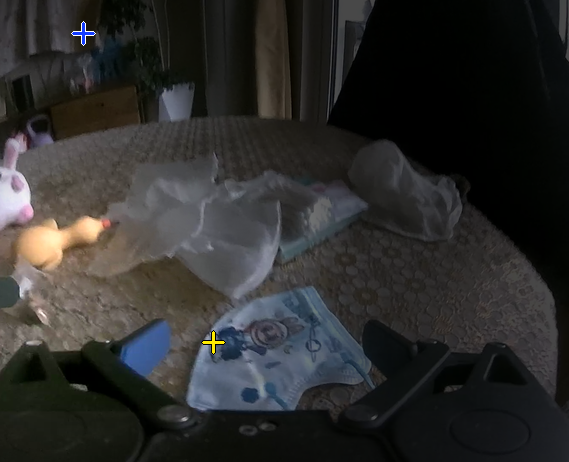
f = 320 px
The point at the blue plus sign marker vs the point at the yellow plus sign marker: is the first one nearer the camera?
no
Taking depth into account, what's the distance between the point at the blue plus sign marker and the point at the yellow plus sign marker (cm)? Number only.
198.6
